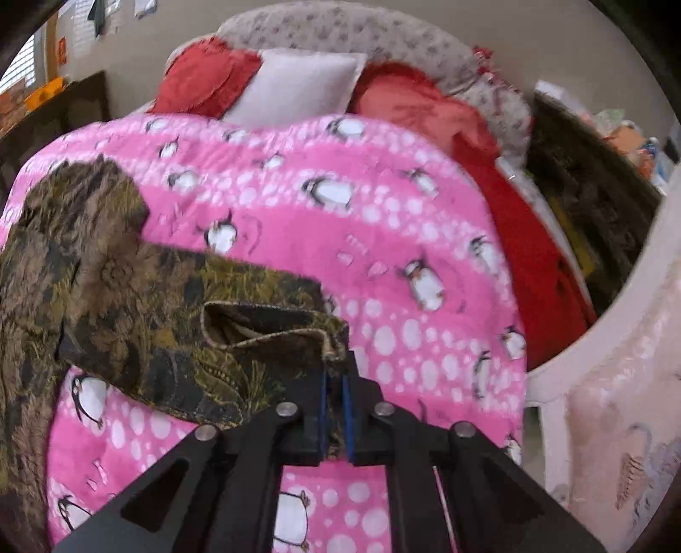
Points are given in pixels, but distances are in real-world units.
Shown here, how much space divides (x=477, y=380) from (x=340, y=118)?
1.269 ft

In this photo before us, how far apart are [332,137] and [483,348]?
0.324 metres

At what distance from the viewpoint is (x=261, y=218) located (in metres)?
0.246

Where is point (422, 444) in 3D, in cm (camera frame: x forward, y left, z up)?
(6.0, -2.6, -4.3)

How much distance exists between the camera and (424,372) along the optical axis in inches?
7.46

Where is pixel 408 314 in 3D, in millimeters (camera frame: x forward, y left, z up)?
(208, -65, -20)

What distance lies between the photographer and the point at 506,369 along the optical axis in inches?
8.92

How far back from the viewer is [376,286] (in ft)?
0.702

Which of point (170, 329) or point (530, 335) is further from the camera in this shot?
point (530, 335)

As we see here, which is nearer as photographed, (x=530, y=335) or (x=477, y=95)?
(x=530, y=335)

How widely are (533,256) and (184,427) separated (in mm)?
467

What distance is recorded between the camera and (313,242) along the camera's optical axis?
228mm

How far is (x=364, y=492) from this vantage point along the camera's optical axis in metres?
0.136

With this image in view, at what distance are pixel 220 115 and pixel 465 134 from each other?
0.641 metres

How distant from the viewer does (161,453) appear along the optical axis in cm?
14.7

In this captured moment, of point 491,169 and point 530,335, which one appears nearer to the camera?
point 530,335

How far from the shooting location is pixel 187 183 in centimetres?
27.0

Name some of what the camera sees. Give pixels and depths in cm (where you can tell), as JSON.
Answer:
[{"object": "sleeve", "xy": [272, 328]}, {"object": "pink blanket", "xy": [384, 238], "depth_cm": 23.5}]
